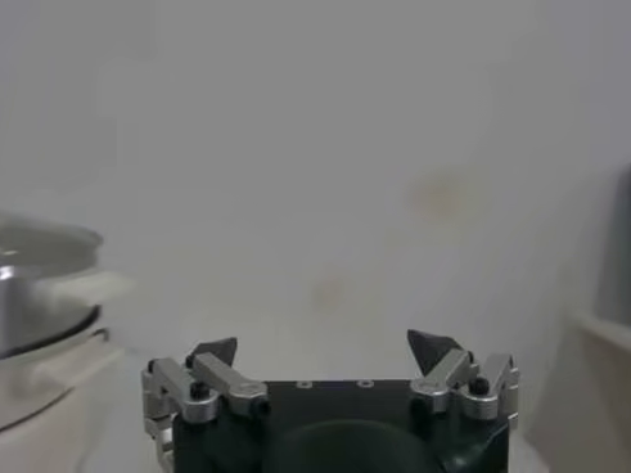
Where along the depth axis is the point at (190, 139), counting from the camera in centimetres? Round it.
68 cm
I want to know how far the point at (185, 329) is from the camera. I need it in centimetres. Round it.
68 cm
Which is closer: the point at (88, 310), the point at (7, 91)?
The point at (88, 310)
